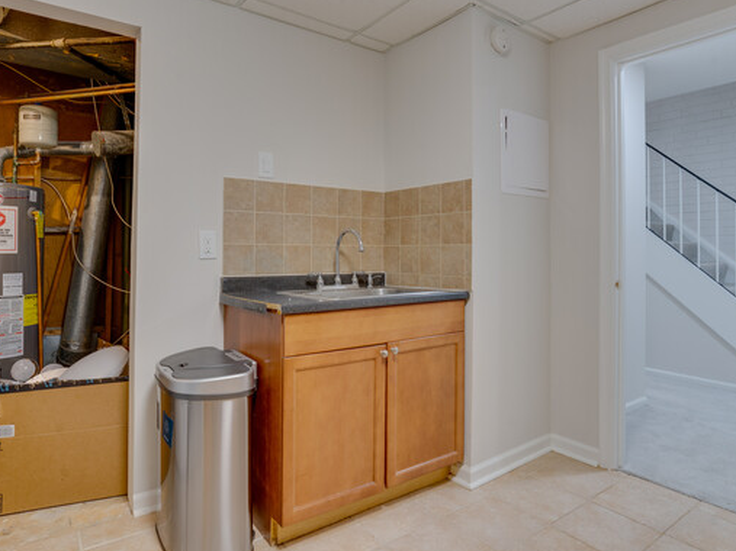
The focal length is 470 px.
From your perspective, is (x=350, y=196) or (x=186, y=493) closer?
(x=186, y=493)

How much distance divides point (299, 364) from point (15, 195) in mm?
1925

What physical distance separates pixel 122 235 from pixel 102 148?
0.71 m

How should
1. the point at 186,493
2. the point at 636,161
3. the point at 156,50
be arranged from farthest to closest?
the point at 636,161
the point at 156,50
the point at 186,493

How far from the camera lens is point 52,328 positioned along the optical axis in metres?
3.03

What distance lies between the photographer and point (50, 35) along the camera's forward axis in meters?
2.40

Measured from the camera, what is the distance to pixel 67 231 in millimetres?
2997

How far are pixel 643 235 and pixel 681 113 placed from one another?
91.3 inches

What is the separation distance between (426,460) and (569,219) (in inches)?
59.7

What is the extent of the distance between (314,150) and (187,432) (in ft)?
5.07

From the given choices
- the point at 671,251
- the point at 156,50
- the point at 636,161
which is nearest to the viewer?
the point at 156,50

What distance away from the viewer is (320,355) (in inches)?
72.9

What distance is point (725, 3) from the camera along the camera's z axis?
6.67 feet

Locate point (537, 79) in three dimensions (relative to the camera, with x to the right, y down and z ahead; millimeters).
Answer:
(964, -1118, 2656)

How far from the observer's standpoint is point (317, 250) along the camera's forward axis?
258 centimetres

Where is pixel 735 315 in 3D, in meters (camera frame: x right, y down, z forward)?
(3.09, 0.33, 3.99)

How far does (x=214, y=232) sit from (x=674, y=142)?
16.1 feet

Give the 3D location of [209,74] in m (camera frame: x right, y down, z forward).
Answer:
(-0.74, -0.94, 2.19)

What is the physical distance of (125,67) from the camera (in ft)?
8.55

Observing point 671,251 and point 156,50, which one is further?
point 671,251

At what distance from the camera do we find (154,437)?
2123mm

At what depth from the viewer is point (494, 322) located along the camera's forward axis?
2.45 metres

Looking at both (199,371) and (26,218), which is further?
(26,218)
